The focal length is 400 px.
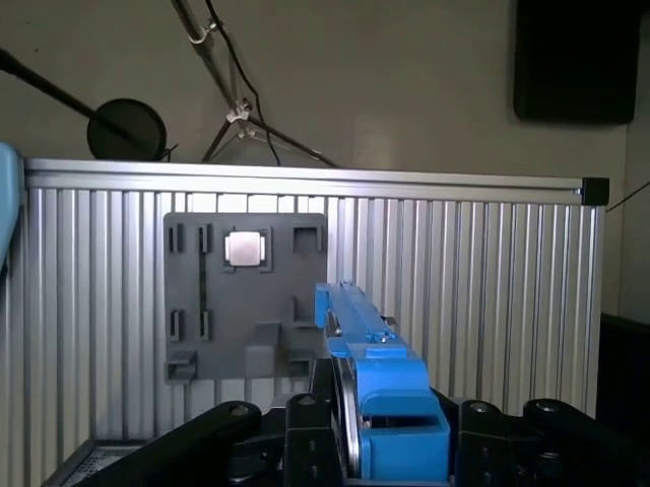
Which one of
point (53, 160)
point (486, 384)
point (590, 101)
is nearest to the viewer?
point (53, 160)

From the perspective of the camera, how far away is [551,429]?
0.10 metres

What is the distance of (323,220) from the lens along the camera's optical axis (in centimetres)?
52.4

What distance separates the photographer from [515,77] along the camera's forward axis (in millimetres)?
1377

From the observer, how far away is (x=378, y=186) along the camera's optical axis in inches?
21.14

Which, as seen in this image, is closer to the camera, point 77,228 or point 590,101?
point 77,228

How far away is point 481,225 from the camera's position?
1.800ft

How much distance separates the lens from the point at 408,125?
1.37 m

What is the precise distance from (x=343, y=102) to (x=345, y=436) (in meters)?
1.36

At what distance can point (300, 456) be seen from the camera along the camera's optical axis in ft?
0.25

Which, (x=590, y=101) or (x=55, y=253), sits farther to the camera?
(x=590, y=101)

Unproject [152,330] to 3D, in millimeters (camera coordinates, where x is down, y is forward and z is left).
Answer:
(110, 514, 226)

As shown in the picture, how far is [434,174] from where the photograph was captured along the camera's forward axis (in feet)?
1.77

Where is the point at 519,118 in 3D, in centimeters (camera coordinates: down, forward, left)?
(-45.0, 139.0, -67.8)

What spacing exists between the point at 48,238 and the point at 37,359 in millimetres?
155

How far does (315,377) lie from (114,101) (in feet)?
4.58

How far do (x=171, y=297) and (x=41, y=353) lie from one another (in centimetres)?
18.0

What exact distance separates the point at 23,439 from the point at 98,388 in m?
0.11

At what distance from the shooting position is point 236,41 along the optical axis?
4.273ft

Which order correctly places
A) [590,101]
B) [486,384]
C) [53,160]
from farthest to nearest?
[590,101] → [486,384] → [53,160]

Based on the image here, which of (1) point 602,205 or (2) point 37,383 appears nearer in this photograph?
(2) point 37,383

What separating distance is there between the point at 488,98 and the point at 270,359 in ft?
4.38

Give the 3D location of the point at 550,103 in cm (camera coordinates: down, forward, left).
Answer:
(-48.3, 133.9, -76.1)
